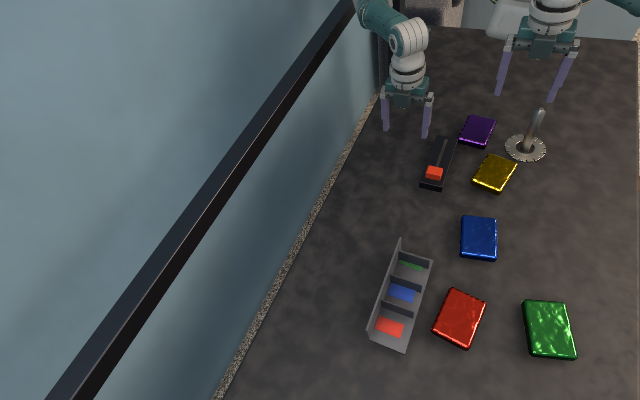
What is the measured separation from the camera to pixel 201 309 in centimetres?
121.0

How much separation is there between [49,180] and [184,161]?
1.098 feet

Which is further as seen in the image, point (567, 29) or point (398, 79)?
point (398, 79)

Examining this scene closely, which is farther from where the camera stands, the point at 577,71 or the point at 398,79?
the point at 577,71

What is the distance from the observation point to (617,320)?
71.0cm

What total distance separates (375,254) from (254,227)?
64.1 centimetres

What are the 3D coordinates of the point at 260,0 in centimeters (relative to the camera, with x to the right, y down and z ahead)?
(-17.8, -59.7, 108.1)

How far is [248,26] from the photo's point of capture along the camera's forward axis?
106.2 cm

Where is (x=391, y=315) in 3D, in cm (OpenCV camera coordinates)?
(15.3, 24.8, 77.5)

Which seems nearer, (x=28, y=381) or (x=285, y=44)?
(x=28, y=381)

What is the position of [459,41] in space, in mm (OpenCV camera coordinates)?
(503, -571, 1302)

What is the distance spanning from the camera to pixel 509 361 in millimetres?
700

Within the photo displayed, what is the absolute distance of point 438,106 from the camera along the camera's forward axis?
113.1cm

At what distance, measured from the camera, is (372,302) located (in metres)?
0.81

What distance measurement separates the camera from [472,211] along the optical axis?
900 mm

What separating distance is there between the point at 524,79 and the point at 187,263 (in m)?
1.19

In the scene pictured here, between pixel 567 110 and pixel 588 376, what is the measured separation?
2.369 ft

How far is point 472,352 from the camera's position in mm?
720

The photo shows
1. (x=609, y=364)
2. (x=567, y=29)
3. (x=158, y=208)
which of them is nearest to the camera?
(x=567, y=29)

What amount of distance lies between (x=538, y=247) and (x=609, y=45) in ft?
2.69

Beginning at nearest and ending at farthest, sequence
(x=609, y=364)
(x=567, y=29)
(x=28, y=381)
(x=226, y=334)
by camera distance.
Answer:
(x=567, y=29)
(x=609, y=364)
(x=28, y=381)
(x=226, y=334)

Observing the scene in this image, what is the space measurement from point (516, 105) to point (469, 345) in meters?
0.74

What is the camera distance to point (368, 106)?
2.25 meters
